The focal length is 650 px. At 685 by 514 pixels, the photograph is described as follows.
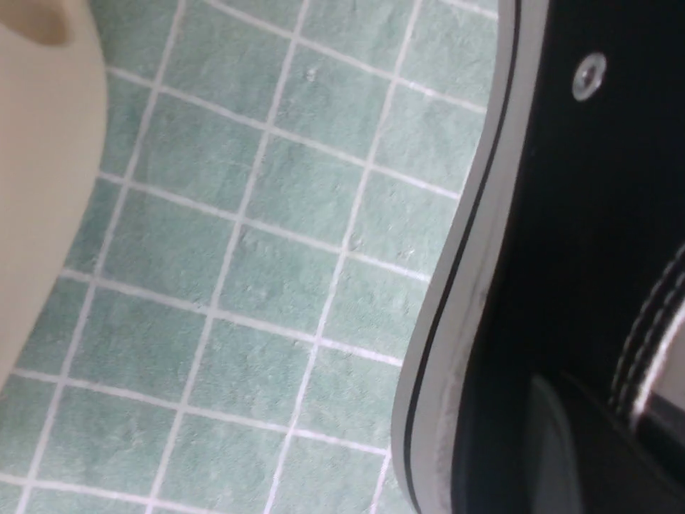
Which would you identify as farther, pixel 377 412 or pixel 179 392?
pixel 377 412

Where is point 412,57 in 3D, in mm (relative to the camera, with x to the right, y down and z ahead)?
(31, -90, 294)

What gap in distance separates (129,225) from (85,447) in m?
0.091

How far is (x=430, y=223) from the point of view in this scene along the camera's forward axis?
298 millimetres

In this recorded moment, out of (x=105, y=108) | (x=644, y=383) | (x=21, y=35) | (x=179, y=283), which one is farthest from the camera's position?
(x=179, y=283)

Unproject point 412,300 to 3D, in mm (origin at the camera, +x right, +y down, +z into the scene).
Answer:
(32, 20, 296)

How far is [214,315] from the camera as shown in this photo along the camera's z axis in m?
0.268

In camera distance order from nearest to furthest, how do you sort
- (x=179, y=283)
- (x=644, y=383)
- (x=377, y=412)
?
(x=644, y=383)
(x=179, y=283)
(x=377, y=412)

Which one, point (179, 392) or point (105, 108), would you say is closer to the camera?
point (105, 108)

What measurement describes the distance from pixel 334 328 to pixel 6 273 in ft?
0.444

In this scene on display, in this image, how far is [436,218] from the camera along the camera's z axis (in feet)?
0.981

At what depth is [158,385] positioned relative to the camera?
261 mm

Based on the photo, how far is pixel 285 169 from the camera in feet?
0.909

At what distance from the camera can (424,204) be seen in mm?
297

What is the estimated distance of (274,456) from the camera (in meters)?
0.277

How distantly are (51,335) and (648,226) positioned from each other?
0.726 feet

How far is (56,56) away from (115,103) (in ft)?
0.135

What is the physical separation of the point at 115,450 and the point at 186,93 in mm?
148

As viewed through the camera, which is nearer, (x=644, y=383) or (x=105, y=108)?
(x=644, y=383)

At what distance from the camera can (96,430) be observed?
254 millimetres

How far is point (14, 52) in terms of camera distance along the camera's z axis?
0.202 m

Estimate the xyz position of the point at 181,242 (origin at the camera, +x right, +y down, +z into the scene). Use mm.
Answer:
(-66, -6, 263)

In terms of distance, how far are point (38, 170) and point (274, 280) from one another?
4.16 inches
